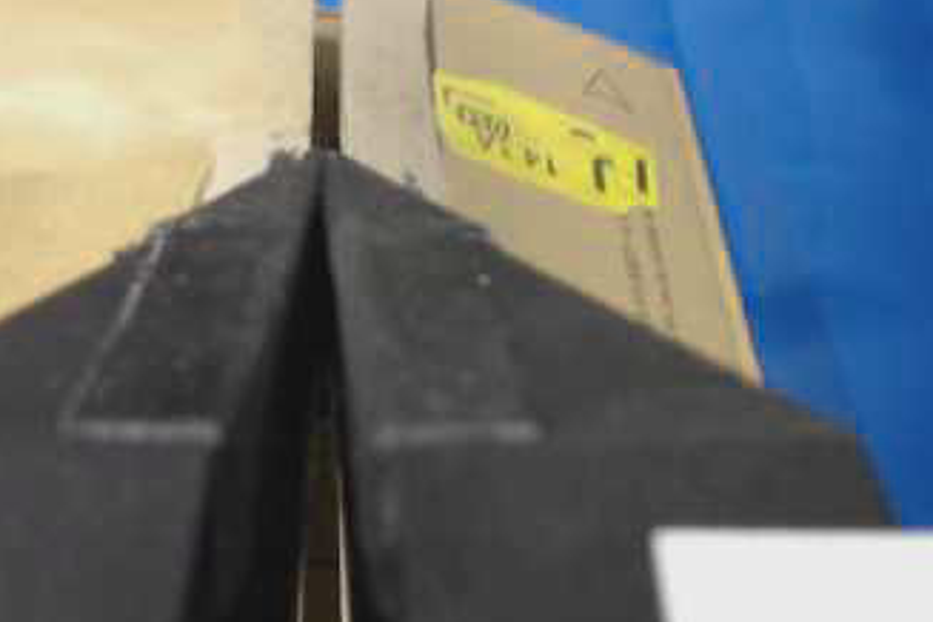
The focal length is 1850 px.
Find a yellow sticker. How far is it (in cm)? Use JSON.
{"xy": [497, 126], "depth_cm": 45.4}
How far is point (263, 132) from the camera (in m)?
0.435
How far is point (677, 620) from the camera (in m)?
0.080
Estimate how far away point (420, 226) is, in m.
0.138
